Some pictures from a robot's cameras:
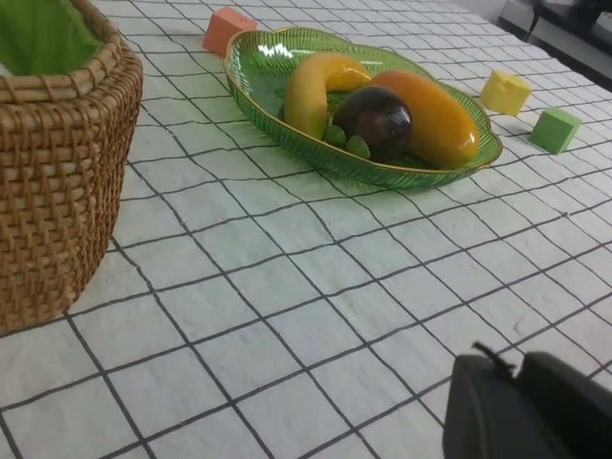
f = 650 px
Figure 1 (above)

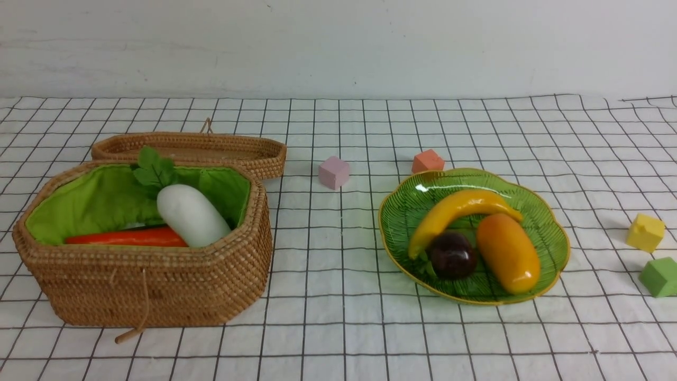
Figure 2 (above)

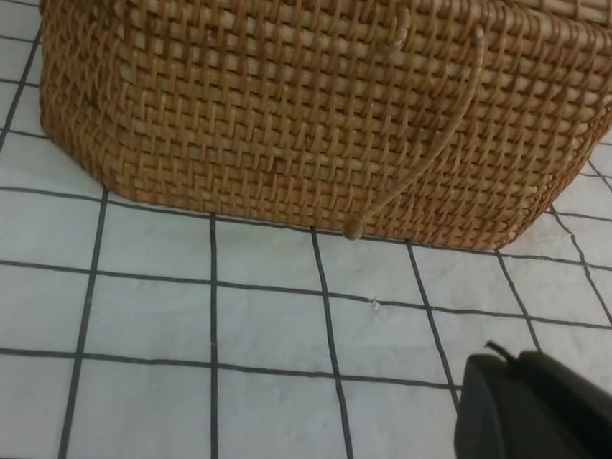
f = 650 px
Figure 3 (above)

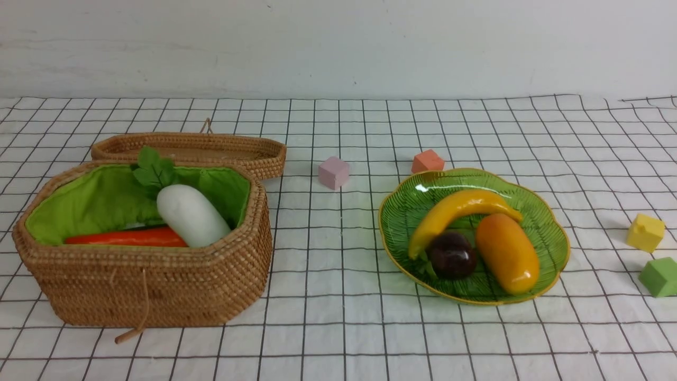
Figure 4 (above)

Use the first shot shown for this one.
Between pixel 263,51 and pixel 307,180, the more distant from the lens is pixel 263,51.
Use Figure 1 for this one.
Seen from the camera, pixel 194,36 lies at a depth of 65 centimeters.
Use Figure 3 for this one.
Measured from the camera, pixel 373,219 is 30 centimeters away.
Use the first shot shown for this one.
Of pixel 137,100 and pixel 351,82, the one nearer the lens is pixel 137,100.
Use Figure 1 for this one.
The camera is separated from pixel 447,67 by 82 centimeters.
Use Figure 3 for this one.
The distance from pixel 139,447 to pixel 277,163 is 12 centimeters.
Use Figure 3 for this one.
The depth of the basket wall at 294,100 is 25 centimeters.
